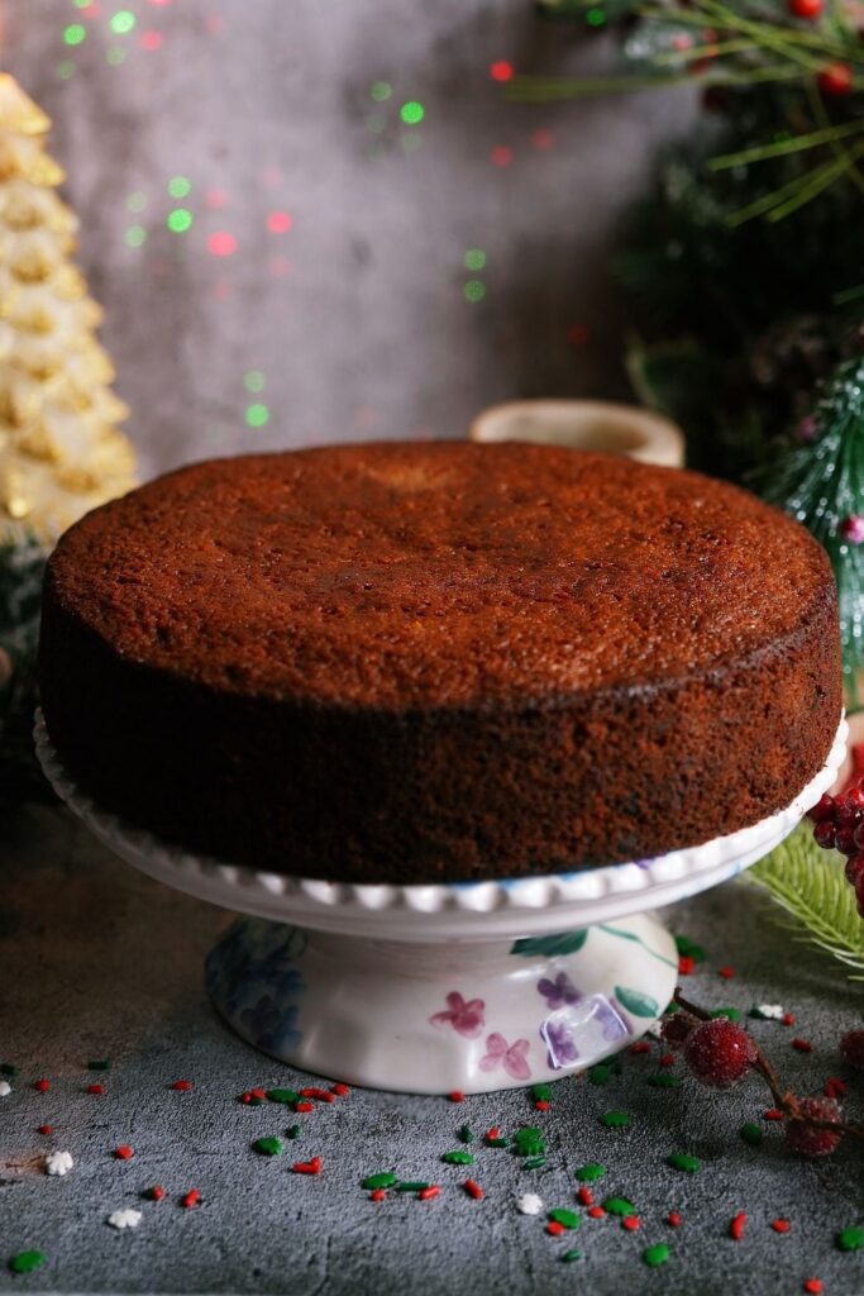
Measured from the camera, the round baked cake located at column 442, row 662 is 0.582 m away.
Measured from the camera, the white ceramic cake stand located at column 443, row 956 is 0.657 m away.
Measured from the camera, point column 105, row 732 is 0.604 m away.
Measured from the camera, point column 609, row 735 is 0.572 m away.
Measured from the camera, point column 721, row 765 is 0.589 m away.
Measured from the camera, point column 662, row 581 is 0.629 m away.
